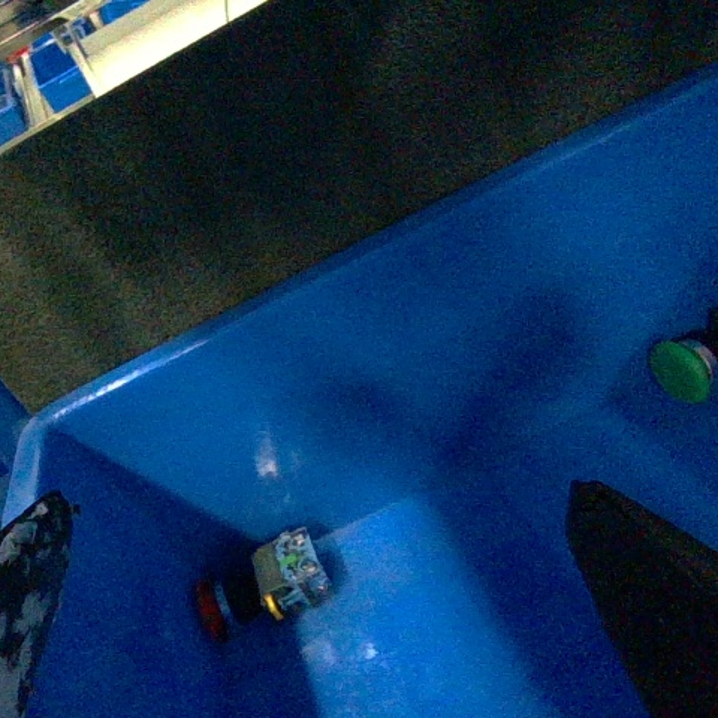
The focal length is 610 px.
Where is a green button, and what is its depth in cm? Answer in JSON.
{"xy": [678, 367], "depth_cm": 33.8}
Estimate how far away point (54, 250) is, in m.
0.280
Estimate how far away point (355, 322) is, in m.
0.306
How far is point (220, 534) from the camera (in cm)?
36.8
